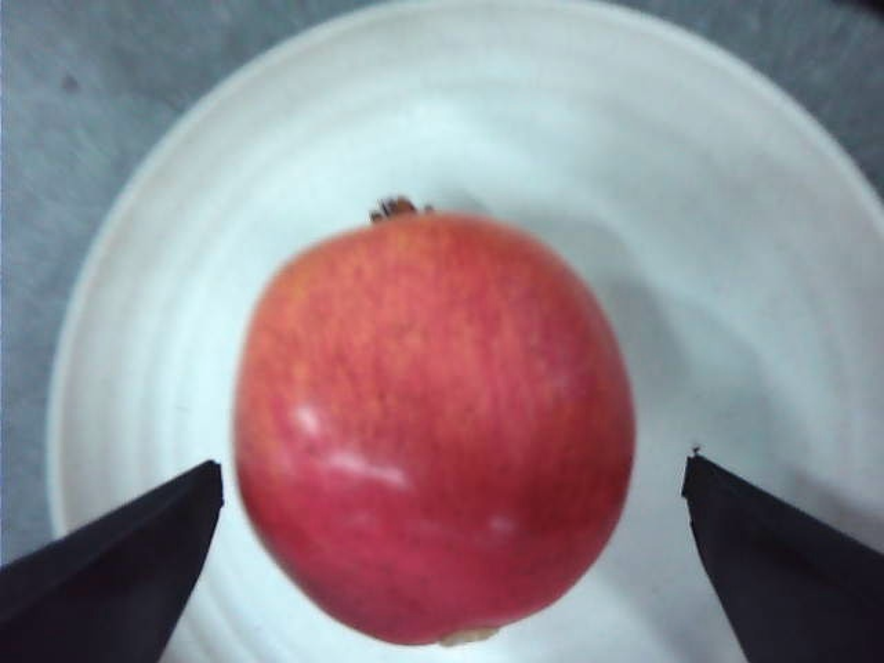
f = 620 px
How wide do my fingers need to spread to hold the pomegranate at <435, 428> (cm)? 6.9
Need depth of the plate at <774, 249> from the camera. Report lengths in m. 0.152
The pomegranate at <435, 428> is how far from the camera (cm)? 9.1
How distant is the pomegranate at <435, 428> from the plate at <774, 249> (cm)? 10.7
